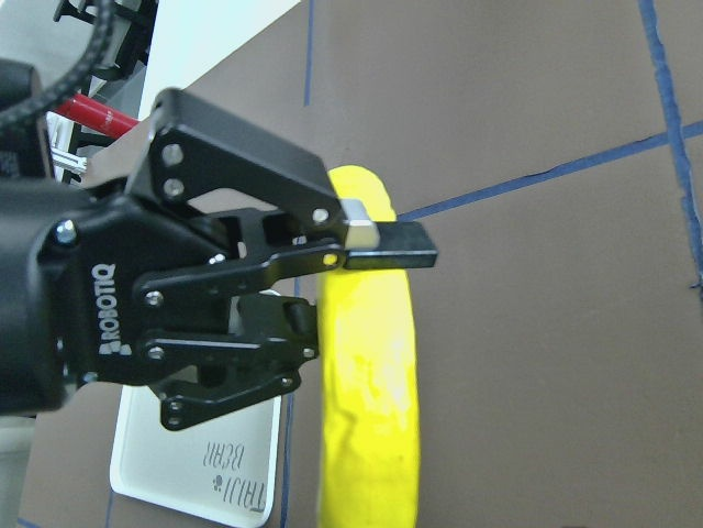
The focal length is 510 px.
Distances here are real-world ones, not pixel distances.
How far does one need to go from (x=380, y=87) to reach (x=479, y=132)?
0.535 ft

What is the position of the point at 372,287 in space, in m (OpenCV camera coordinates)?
(0.007, 0.009, 0.176)

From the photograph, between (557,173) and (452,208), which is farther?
(452,208)

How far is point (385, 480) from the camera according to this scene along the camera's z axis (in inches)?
6.25

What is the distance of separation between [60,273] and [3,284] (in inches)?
0.57

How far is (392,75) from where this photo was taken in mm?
582

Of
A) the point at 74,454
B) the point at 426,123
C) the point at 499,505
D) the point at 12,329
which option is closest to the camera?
the point at 12,329

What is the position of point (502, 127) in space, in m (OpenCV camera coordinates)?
(0.137, -0.124, 0.465)

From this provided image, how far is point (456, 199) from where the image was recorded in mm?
481

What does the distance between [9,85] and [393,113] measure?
0.445m

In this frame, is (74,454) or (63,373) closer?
(63,373)

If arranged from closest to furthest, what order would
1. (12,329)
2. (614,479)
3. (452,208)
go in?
(12,329) < (614,479) < (452,208)

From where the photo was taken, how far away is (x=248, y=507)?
1.856 ft

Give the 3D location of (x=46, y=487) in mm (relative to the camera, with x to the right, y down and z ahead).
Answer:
(-573, 422, 946)

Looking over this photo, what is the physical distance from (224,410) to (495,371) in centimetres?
26.9

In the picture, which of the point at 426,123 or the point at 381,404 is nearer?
the point at 381,404

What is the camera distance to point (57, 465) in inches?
36.88

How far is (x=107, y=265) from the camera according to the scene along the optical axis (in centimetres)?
15.4

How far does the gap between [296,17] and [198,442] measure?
61.8 cm

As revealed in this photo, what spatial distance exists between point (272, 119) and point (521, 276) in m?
0.459

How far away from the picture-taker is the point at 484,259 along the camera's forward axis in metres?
0.445

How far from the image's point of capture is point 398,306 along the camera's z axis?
0.173 m

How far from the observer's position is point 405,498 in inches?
6.26
